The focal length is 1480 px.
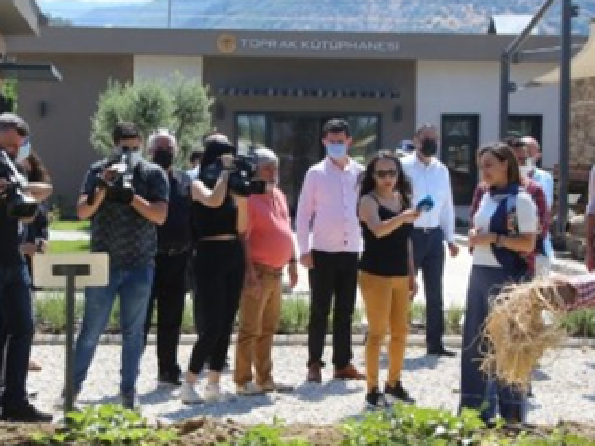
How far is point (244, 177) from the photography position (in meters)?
10.3

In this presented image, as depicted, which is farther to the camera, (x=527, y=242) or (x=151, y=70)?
(x=151, y=70)

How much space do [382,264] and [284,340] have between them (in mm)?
3597

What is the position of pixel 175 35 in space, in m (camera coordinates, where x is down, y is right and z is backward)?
(-4.18, -2.72, -33.21)

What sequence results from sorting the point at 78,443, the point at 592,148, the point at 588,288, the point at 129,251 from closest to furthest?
the point at 588,288, the point at 78,443, the point at 129,251, the point at 592,148

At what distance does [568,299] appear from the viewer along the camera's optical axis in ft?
15.0

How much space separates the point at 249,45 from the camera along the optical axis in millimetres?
33482

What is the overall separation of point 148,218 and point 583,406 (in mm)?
3407

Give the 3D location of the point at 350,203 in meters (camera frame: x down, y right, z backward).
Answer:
(-0.14, 0.39, -10.90)

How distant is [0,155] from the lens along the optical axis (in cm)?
897

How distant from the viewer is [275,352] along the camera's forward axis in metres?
12.9

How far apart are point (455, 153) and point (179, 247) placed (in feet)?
81.6

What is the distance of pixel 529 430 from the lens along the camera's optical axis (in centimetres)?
864

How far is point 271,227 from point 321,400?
1.29 meters

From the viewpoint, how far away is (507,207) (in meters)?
8.71

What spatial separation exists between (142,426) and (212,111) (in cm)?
2599

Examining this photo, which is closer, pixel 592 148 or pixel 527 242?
pixel 527 242

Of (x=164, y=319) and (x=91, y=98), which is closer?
(x=164, y=319)

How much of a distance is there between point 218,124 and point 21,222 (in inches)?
1005

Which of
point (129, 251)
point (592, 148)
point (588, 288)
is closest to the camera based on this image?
point (588, 288)

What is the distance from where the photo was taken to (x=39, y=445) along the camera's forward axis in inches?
325

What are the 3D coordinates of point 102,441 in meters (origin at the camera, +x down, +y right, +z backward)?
(1.21, -1.08, -8.17)

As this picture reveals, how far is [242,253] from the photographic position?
1040cm
